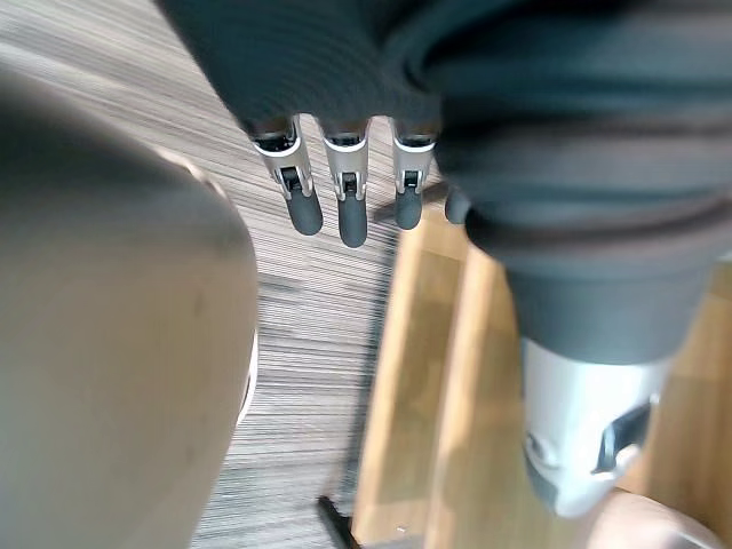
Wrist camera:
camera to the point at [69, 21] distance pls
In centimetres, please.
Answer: 42.6 cm
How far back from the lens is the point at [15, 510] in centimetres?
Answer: 6.1 cm
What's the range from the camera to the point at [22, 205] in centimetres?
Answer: 6.6 cm
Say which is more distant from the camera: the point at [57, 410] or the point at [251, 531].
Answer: the point at [251, 531]
